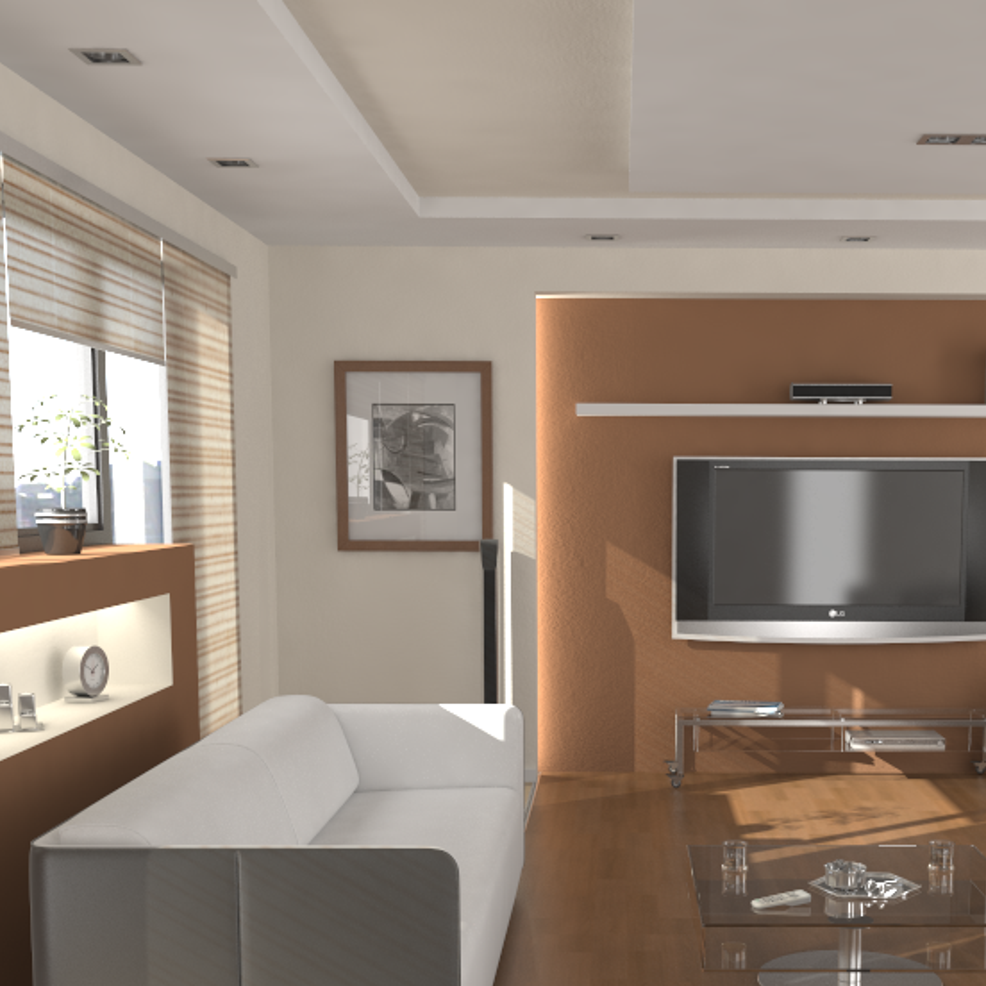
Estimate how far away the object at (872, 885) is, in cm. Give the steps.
Edges: (811, 886), (921, 886)
Real size ≈ 30.9 cm
Size in the image = 921 - 811 = 110 px
Focal length ≈ 1580 px
Distance = focal length · real size / size in the image = 1580 · 30.9 / 110 = 443.8 cm
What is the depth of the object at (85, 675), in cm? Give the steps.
Edges: (88, 645), (88, 698)
Real size ≈ 16.6 cm
Size in the image = 698 - 645 = 53 px
Distance = focal length · real size / size in the image = 1580 · 16.6 / 53 = 494.9 cm
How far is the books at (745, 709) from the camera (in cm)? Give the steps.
Edges: (708, 708), (783, 710)
Real size ≈ 36.0 cm
Size in the image = √((783 - 708)² + (710 - 708)²) = 75 px
Distance = focal length · real size / size in the image = 1580 · 36.0 / 75 = 758.4 cm
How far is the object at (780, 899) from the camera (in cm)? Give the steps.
Edges: (750, 905), (811, 895)
Real size ≈ 16.6 cm
Size in the image = √((811 - 750)² + (905 - 895)²) = 62 px
Distance = focal length · real size / size in the image = 1580 · 16.6 / 62 = 423.0 cm
